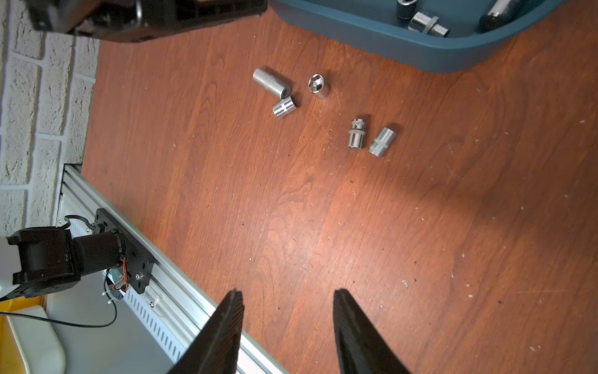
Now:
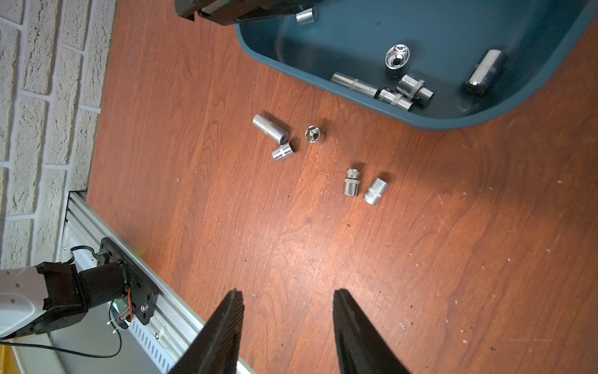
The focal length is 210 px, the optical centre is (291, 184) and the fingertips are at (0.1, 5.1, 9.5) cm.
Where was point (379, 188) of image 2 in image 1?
[386, 138]
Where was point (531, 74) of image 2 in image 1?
out of view
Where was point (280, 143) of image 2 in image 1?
[282, 98]
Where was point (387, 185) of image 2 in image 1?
[394, 135]
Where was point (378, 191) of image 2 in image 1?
[385, 141]
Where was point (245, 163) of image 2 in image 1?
[244, 123]
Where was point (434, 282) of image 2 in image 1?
[441, 236]
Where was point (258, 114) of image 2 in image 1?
[259, 69]
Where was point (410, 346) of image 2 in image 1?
[413, 303]
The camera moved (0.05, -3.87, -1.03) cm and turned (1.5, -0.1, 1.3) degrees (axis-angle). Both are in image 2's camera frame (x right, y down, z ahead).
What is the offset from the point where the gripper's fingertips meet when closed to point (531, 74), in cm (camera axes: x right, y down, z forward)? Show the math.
In image 1: out of view, so can't triangulate
Depth ≈ 12.0 cm
Right of the camera ≈ 13.8 cm
Down from the camera ≈ -5.9 cm
From the fingertips = (right, down, depth) − fingertips = (13.8, -5.9, 12.0) − (0.1, 5.1, 9.5) = (13.7, -11.0, 2.5) cm
Between the fingers? no
